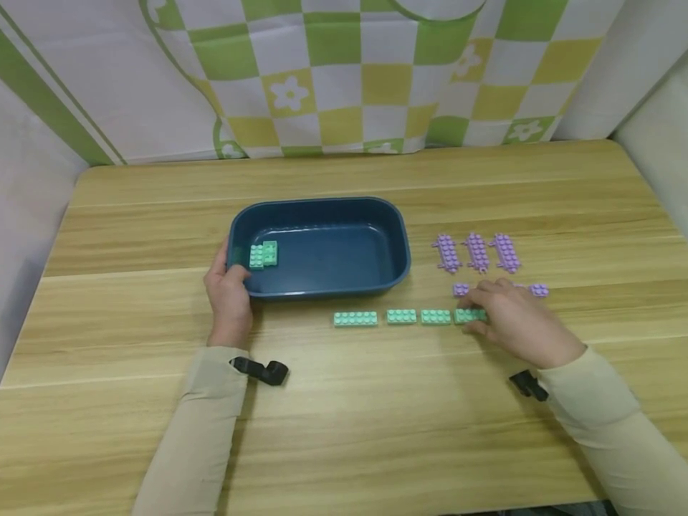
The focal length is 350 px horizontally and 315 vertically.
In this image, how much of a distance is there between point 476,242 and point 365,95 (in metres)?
0.304

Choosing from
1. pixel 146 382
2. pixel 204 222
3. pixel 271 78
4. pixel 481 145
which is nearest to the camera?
pixel 146 382

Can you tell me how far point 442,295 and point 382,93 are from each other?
1.149ft

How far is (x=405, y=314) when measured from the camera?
476mm

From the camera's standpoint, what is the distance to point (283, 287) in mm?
512

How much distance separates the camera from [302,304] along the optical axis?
504 millimetres

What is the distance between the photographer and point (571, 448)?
410 millimetres

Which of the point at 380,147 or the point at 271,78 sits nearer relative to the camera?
the point at 271,78

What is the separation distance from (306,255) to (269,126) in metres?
0.241

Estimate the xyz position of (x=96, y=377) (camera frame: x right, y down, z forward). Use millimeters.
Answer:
(-322, 172, 448)

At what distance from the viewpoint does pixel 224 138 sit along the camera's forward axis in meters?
0.611

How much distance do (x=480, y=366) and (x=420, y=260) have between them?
18.4 centimetres

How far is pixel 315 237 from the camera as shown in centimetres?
53.7

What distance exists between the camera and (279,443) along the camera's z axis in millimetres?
412

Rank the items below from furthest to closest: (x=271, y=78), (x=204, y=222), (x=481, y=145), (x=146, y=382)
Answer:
(x=481, y=145) > (x=204, y=222) > (x=271, y=78) > (x=146, y=382)

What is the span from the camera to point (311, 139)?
58.7 cm

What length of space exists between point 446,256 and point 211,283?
13.13 inches

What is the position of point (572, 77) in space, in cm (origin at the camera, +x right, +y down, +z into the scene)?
(34.9, -30.5, 52.8)

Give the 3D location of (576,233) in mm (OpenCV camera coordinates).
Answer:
(374, -44, 558)

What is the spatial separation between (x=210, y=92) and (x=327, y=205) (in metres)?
0.252

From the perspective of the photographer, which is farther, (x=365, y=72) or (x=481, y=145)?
(x=481, y=145)

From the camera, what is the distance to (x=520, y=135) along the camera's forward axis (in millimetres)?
639

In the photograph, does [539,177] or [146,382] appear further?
[539,177]
